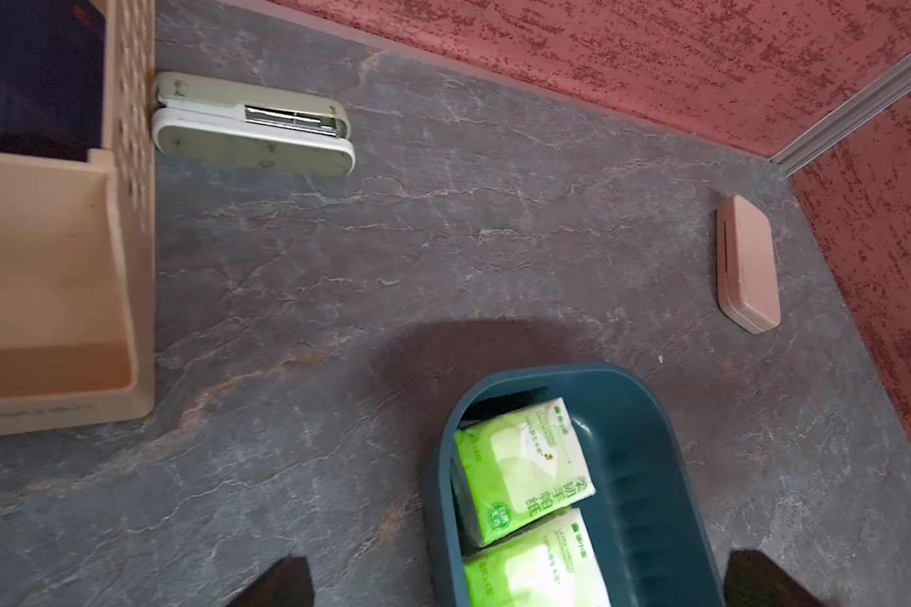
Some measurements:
The plain pink case located at (747, 280) would end up on which side, left or right, if the picture were turned through 180°?
Left.
Which way should the camera turn, right or left, for the storage box located at (25, 235) to leave the frame before whatever is at the centre of the current view does?
Right.
If only the right half of the picture were kept, would the plain pink case located at (747, 280) be cropped out?
No.
